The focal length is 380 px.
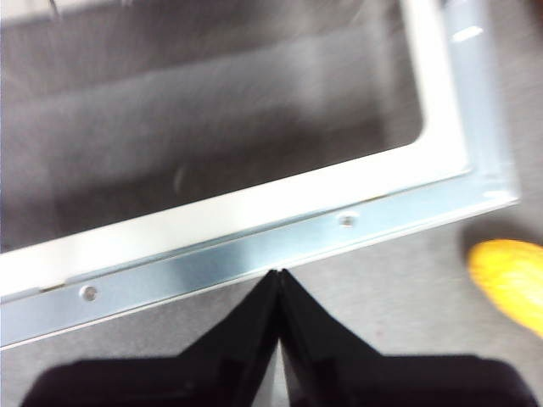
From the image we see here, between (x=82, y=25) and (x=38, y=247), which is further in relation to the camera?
(x=82, y=25)

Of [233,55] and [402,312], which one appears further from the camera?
[402,312]

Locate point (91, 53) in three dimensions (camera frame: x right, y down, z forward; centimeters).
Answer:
(-10.4, -8.4, 21.6)

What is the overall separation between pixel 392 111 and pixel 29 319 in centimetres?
22.3

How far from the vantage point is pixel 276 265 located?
18.9 cm

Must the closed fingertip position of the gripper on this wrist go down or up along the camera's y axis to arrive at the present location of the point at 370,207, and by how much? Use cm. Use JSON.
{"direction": "up", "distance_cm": 2.8}

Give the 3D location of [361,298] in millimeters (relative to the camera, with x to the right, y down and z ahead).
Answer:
(54, 62, 250)

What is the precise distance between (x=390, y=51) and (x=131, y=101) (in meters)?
0.156

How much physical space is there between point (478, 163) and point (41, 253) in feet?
0.700

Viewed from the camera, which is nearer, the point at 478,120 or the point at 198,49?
the point at 478,120

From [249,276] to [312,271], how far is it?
0.220ft

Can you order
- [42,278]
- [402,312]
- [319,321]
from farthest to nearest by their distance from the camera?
[402,312] > [42,278] > [319,321]

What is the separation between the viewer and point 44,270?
0.176 metres

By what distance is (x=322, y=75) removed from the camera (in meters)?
0.233

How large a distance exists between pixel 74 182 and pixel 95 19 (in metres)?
0.092

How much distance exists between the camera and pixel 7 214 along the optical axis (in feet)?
0.723

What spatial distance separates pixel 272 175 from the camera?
0.772 feet

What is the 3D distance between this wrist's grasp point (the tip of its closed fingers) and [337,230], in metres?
0.075

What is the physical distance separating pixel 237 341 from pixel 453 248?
208 millimetres

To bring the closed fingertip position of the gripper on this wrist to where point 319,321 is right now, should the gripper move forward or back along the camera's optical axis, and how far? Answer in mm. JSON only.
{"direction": "back", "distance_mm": 31}

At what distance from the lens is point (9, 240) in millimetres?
222

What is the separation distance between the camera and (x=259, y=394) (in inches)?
3.53

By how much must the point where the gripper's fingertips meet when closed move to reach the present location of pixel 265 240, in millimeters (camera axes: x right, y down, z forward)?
(-7, -12, 65)

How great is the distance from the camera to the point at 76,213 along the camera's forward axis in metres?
0.225

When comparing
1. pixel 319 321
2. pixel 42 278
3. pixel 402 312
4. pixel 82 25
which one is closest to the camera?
pixel 319 321

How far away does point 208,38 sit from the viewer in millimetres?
222

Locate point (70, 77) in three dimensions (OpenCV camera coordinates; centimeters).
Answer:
(-11.6, -7.1, 21.6)
